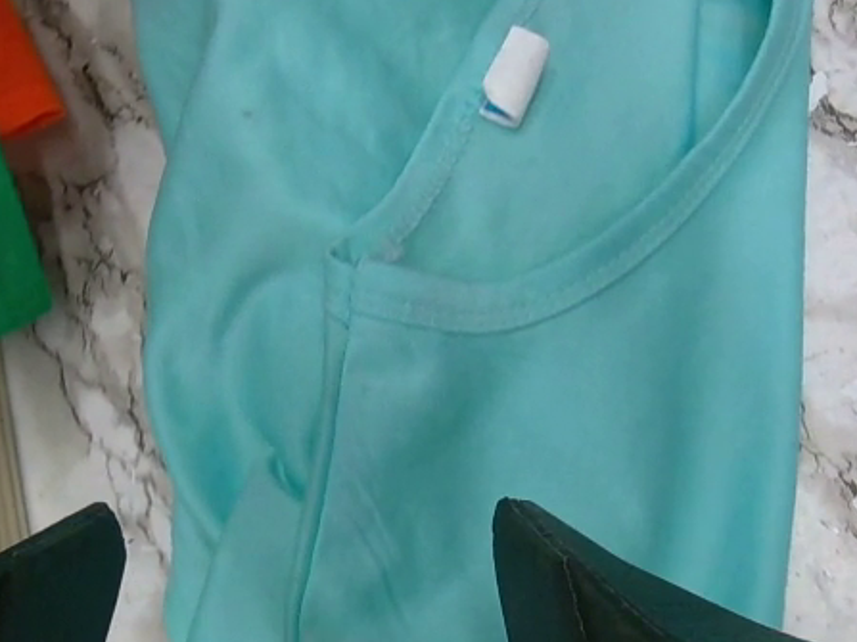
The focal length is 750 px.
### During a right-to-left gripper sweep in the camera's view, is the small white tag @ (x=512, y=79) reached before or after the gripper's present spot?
before

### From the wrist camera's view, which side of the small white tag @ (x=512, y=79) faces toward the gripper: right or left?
left

